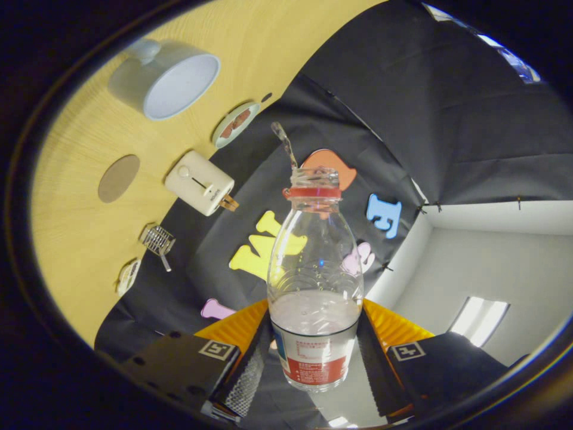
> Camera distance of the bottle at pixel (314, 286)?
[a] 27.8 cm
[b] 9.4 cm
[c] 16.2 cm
[b]
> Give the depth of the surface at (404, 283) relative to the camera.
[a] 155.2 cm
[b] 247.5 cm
[a]
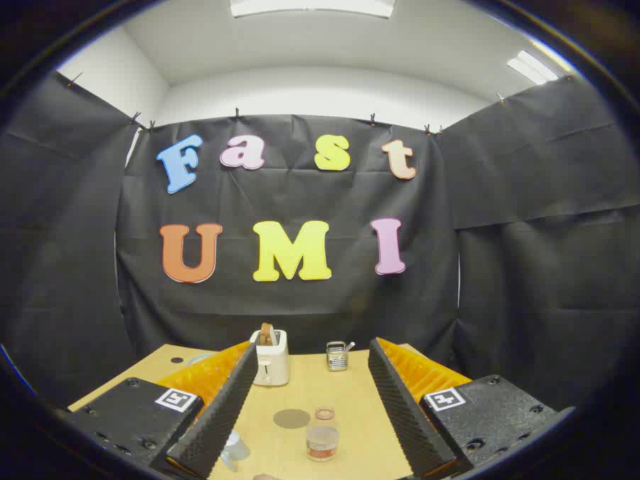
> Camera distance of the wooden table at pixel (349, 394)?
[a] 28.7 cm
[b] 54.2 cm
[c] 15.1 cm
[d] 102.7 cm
[b]
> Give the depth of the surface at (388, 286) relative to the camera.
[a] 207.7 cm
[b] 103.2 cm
[b]
